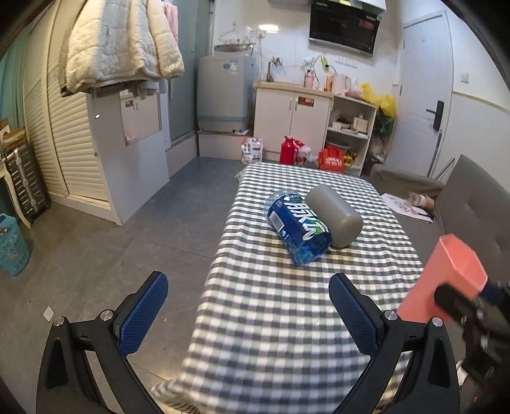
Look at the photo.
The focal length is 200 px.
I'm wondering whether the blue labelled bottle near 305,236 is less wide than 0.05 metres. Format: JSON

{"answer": false}

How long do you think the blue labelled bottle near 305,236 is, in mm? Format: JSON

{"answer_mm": 121}

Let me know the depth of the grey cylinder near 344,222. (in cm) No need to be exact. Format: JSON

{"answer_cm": 28}

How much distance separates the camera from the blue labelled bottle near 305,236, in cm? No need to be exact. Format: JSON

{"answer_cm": 24}

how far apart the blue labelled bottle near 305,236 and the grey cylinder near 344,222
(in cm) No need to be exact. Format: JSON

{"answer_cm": 8}

